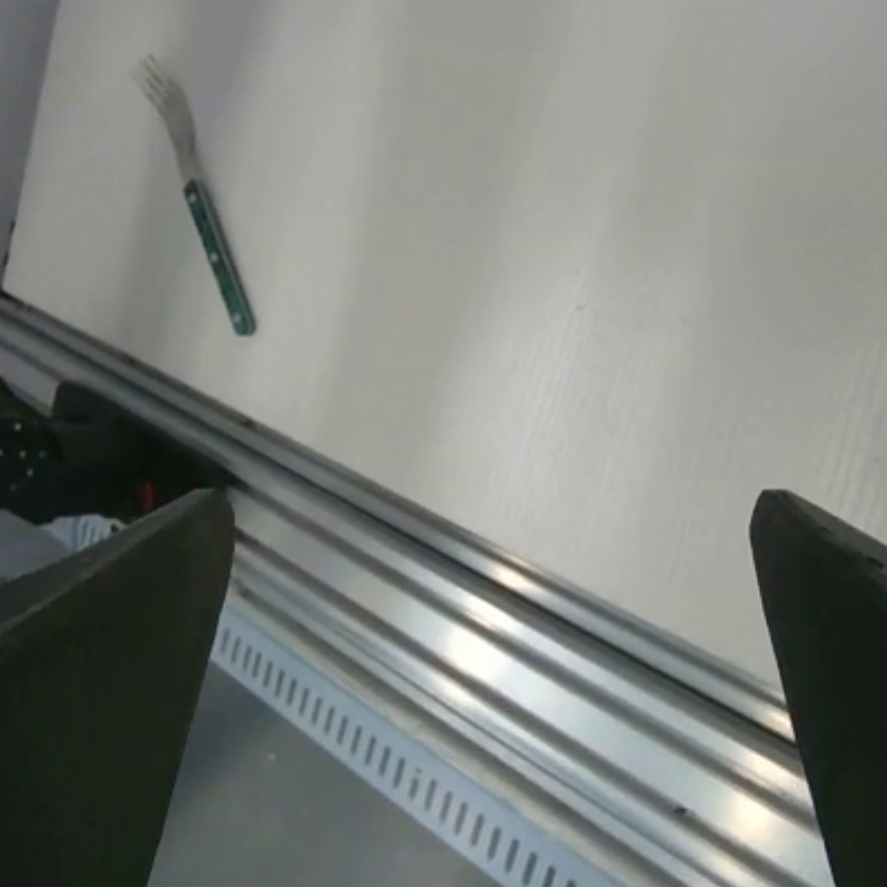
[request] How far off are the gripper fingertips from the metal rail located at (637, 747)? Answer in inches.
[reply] The metal rail located at (637, 747) sits 11.5 in from the gripper's fingertips.
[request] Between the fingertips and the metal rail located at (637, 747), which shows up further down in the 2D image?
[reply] The metal rail located at (637, 747) is further down in the 2D image.
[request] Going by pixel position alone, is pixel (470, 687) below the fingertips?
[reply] Yes.
